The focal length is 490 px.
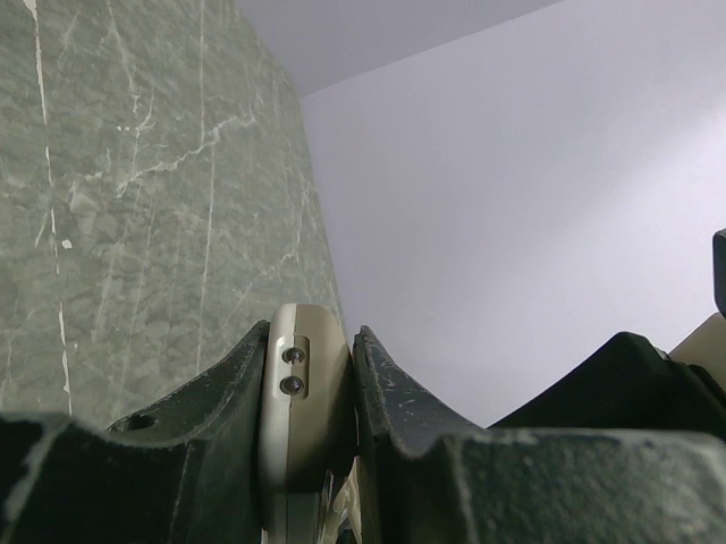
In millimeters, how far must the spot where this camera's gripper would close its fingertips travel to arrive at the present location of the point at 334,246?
760

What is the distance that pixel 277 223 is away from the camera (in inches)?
25.45

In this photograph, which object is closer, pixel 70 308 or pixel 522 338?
pixel 70 308

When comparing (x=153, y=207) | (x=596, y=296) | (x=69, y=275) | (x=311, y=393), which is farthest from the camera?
(x=596, y=296)

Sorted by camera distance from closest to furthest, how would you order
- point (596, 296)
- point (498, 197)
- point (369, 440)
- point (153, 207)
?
point (369, 440)
point (153, 207)
point (596, 296)
point (498, 197)

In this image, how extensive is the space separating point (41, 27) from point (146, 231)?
0.148 meters

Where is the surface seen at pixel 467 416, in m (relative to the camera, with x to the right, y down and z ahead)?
(0.170, 0.235, 0.803)

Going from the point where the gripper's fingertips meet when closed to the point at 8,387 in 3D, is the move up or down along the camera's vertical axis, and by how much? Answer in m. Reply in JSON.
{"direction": "down", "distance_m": 0.037}

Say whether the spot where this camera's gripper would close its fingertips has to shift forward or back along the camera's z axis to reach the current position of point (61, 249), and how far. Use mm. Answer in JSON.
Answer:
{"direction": "forward", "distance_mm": 128}

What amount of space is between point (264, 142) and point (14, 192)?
456mm

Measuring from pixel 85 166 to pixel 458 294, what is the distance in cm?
63.7

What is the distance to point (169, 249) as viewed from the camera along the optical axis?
0.386 meters

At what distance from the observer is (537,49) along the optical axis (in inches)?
34.60

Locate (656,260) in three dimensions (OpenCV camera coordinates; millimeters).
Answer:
(454, -18, 778)

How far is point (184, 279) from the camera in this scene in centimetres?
39.4

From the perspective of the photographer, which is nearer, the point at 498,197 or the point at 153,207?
the point at 153,207

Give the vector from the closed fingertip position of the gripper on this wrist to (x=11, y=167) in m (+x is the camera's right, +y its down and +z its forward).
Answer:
(-0.179, -0.076, 0.108)

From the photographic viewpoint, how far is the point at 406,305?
85.6cm

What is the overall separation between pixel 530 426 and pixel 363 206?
746mm

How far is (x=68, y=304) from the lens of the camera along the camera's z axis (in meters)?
0.271

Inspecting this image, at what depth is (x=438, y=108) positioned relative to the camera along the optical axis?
35.65 inches

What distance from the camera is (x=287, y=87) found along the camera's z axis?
0.876 meters

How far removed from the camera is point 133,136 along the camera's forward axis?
14.79 inches

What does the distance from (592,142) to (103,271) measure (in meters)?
0.788

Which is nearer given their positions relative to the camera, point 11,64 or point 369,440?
point 369,440

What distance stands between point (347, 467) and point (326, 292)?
2.208ft

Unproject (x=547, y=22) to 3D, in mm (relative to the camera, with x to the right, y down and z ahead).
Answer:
(326, -444, 883)
